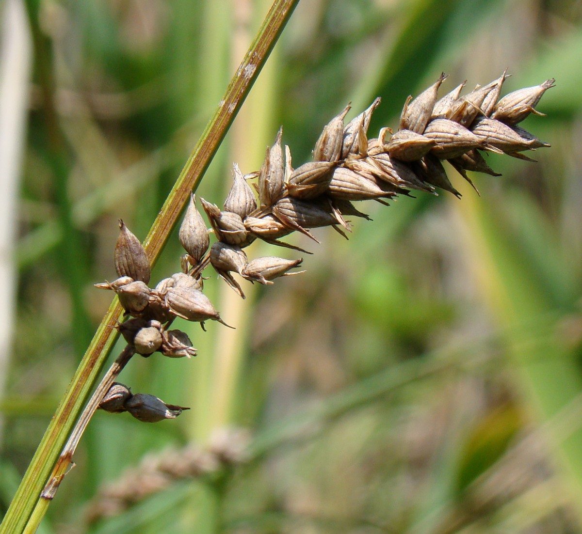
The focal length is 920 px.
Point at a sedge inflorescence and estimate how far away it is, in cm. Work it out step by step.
Pixel: (312, 207)
Edge pixels: (120, 325), (553, 81)
Size in pixels = sqrt((553 - 120)^2 + (325 - 81)^2) = 497 px
Real size: about 3.1 cm
Depth = focal length * real size / size in pixels = 920 * 3.1 / 497 = 5.7 cm
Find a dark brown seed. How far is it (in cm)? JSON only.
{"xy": [151, 408], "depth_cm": 5.4}
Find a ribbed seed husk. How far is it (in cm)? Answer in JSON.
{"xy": [276, 171], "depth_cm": 5.8}
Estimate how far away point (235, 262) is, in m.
0.056
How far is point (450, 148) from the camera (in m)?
0.058
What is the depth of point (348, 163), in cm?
5.9
